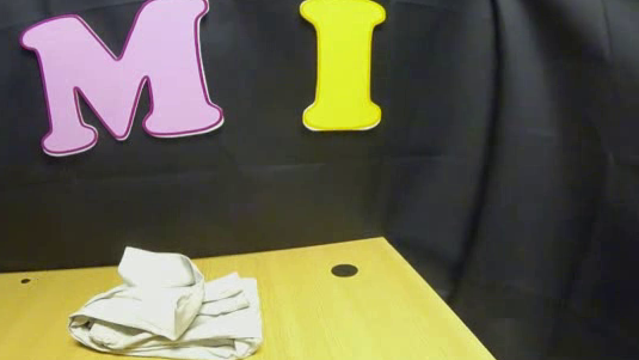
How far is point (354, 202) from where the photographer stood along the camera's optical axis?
1.198ft

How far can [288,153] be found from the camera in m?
0.323

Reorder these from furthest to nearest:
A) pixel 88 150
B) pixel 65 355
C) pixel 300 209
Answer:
1. pixel 300 209
2. pixel 88 150
3. pixel 65 355

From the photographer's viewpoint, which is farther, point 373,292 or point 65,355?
point 373,292

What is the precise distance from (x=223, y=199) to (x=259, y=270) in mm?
79

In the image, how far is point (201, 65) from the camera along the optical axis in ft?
0.886

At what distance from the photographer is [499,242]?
371 millimetres

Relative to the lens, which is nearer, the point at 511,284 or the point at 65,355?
the point at 65,355

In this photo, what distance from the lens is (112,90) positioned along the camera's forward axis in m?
0.249

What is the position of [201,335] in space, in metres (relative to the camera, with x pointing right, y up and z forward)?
(-0.068, -0.107, 0.206)

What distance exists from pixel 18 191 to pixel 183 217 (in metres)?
0.151

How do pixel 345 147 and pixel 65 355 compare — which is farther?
pixel 345 147

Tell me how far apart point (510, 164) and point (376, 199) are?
147mm

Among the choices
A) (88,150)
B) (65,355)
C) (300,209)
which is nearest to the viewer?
(65,355)

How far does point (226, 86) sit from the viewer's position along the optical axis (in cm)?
28.3

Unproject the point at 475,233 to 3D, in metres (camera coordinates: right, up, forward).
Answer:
(0.171, -0.059, 0.385)

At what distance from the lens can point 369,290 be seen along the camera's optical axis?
0.298m

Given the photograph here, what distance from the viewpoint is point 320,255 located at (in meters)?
0.357

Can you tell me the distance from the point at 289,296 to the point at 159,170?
0.156 metres

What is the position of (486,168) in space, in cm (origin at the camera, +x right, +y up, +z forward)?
(17.5, 1.8, 36.9)

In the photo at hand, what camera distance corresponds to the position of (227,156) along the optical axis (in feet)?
1.002

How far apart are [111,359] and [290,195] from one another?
0.214 m

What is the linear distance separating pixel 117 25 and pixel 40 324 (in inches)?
10.73
